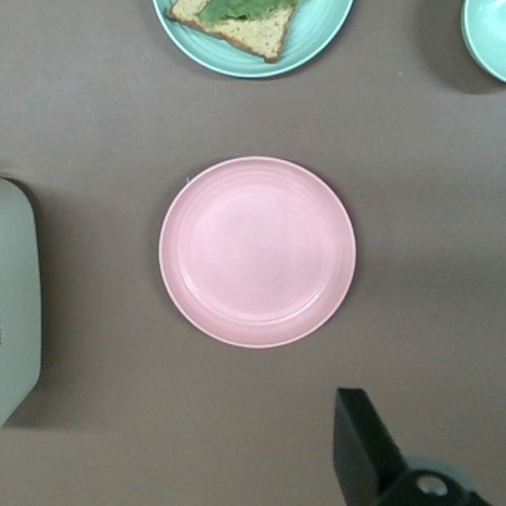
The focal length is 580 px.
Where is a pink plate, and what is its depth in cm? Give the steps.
Position in the image: (257, 251)
Edges: (159, 252), (356, 252)
Span in pixels = 356 - 159 = 197 px
Physical span: about 20.3 cm
Distance from the camera = focal length * physical span / span in pixels = 580 * 20.3 / 197 = 59.8 cm
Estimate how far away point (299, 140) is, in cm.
58.7
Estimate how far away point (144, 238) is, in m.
0.615
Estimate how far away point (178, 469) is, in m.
0.644
